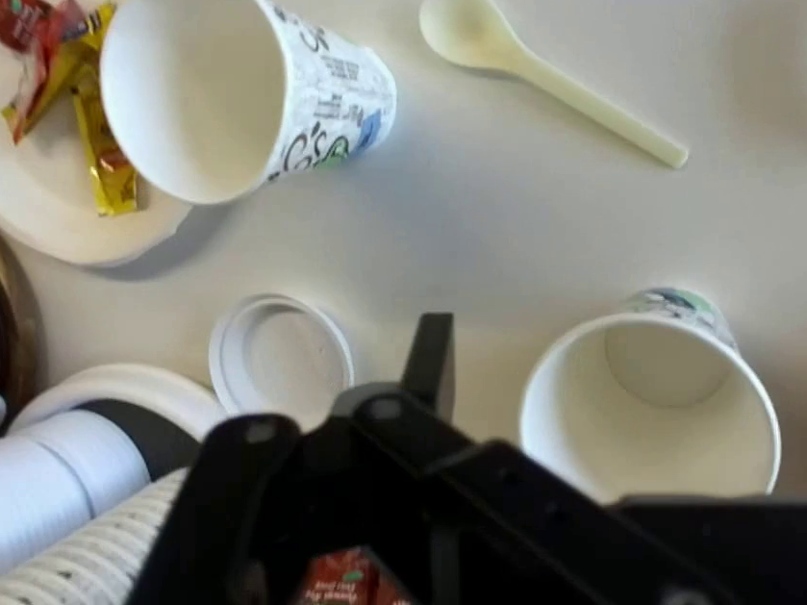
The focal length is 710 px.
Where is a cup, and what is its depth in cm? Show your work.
Pixel: (248, 98)
Edge pixels: (108, 121), (341, 39)
Span in pixels = √((341 - 108)² + (121 - 39)²) = 247 px
Physical span ≈ 10.1 cm
Distance from the camera = focal length × physical span / span in pixels = 710 × 10.1 / 247 = 29.0 cm
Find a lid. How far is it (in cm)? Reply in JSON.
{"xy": [278, 348], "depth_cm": 41.7}
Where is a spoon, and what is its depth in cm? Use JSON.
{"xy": [466, 29], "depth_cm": 35.0}
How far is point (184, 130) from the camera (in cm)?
30.2
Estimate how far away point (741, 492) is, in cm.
24.8
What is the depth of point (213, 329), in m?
0.41
